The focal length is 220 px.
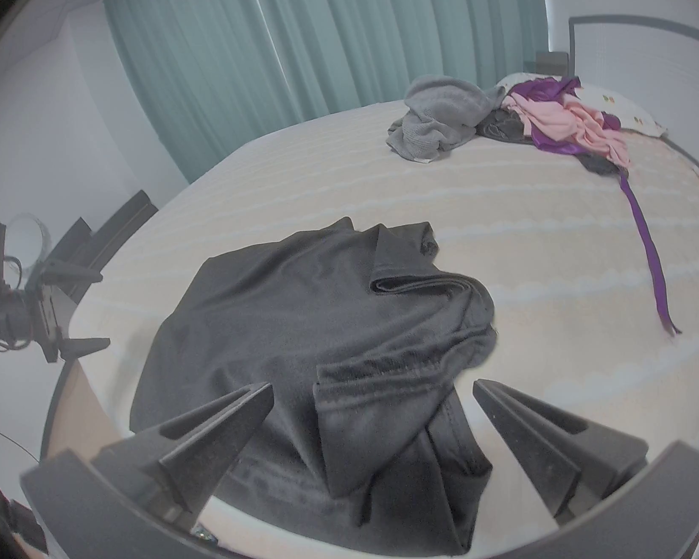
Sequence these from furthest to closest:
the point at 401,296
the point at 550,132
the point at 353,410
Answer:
the point at 550,132 → the point at 401,296 → the point at 353,410

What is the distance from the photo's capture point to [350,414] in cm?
10.8

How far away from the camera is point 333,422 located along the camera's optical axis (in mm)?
107

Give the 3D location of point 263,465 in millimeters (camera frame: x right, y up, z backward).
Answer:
(-51, -106, -99)

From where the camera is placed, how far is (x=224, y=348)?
0.166 metres

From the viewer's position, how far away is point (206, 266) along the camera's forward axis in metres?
0.264

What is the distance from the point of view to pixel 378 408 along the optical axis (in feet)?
0.351

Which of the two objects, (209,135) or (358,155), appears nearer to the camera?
(358,155)

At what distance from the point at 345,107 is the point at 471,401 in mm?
1679

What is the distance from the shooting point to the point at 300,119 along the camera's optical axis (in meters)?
1.370

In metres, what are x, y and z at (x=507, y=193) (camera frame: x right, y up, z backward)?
(0.183, 0.102, -0.209)

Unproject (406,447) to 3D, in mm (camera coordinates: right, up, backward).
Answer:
(28, -85, -92)

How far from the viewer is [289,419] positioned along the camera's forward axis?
0.112 meters

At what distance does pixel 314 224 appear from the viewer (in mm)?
270

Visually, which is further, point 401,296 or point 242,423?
point 401,296

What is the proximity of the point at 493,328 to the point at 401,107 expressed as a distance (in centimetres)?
93.4

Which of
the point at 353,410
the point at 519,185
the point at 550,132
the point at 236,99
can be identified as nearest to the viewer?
the point at 353,410

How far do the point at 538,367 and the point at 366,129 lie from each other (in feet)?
2.195

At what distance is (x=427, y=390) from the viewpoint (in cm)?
10.9

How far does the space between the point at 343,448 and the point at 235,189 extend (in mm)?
587

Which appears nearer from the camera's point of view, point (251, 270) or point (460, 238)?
point (460, 238)

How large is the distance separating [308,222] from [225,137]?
6.689 feet

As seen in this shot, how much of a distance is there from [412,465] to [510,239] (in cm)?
19.1
